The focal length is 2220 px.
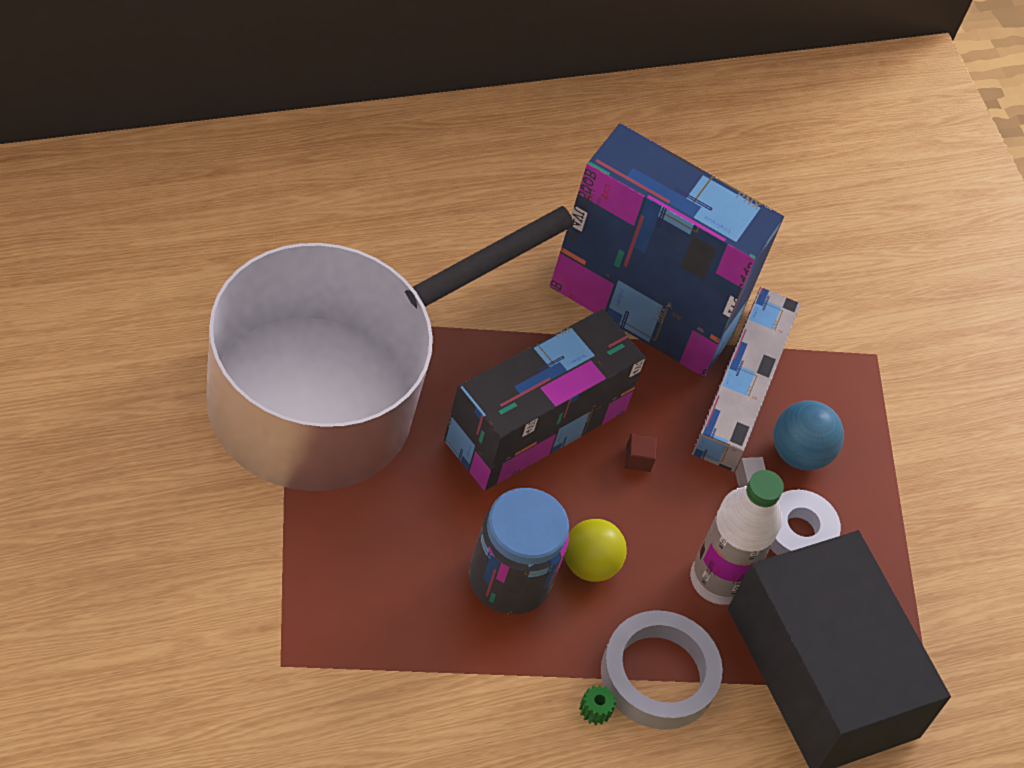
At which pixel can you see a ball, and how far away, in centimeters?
(595, 550), 198.7 centimeters

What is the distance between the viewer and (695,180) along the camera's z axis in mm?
2059

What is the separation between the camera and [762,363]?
7.053ft

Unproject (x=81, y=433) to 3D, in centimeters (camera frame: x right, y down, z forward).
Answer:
(-39.2, 4.5, 202.7)

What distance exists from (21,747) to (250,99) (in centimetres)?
72.5

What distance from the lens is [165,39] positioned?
2.136 m

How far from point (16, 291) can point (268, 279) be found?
245mm

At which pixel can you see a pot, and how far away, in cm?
[330, 356], 211.4 cm

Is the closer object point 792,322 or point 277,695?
point 277,695

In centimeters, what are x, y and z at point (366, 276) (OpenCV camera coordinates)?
(-13.5, -10.0, 206.9)

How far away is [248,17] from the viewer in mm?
2143

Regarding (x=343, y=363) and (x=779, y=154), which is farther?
(x=779, y=154)

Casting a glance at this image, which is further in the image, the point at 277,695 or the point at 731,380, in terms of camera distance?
the point at 731,380

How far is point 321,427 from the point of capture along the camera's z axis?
1.939 meters

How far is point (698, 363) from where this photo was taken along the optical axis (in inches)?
85.29

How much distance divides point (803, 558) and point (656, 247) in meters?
0.325

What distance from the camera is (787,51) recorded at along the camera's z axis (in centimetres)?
244.2

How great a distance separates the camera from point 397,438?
2031mm

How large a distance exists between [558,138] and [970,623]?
658mm
